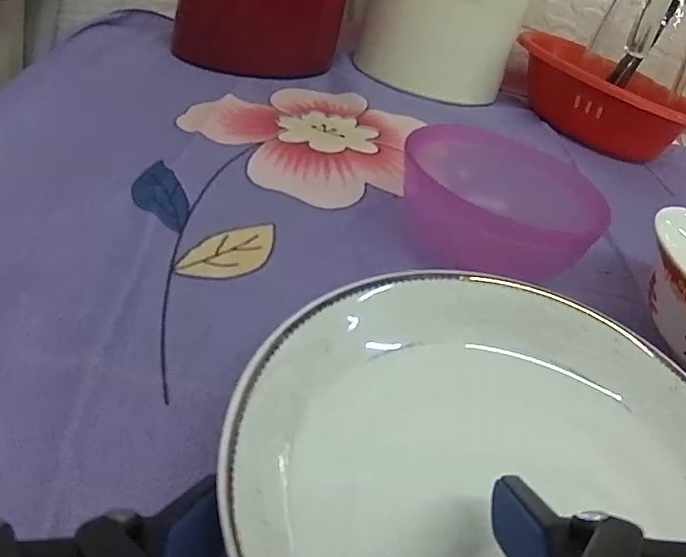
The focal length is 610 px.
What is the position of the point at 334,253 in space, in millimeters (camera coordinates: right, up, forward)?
(-4, 11, 262)

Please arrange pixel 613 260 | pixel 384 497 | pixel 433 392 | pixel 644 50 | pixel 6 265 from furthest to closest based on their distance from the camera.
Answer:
pixel 644 50, pixel 613 260, pixel 6 265, pixel 433 392, pixel 384 497

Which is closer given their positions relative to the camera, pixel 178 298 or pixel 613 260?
pixel 178 298

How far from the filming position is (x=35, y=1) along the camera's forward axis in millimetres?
533

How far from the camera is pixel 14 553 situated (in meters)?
0.077

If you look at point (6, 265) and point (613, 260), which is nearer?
point (6, 265)

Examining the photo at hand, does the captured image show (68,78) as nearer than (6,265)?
No

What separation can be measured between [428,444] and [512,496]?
4.4 centimetres

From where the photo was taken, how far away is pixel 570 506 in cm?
16.3

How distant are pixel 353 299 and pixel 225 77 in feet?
0.949

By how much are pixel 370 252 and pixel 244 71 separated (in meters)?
0.241

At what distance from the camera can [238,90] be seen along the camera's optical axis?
39.8cm

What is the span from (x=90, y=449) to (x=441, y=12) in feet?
1.303

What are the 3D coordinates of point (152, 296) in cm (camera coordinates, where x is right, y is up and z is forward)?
(-7.0, -0.5, 21.5)

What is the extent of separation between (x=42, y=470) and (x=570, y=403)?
0.169m

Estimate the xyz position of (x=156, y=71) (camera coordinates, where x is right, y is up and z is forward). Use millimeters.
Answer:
(-133, 148, 401)

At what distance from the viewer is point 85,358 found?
0.607 ft

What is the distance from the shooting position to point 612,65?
47.0 centimetres

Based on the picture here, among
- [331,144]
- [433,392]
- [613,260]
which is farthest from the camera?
[331,144]

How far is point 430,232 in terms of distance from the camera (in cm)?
26.0

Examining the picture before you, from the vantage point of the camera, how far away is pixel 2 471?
0.145 m

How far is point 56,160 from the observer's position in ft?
0.910

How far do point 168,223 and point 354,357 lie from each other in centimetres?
11.4
